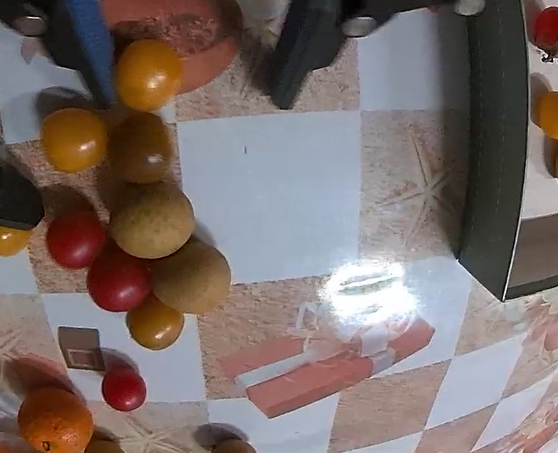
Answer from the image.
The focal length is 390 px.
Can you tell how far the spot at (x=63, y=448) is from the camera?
13.3 centimetres.
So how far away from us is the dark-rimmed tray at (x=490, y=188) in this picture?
13.8 centimetres.
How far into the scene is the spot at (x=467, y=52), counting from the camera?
13.2 centimetres.
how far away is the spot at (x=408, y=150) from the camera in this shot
14.1 centimetres.
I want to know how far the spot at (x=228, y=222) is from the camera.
13.8 centimetres.
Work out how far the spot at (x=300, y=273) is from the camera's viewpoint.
15.1 centimetres.
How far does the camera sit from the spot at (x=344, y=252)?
15.1 centimetres.
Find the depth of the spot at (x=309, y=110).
12.9 centimetres.
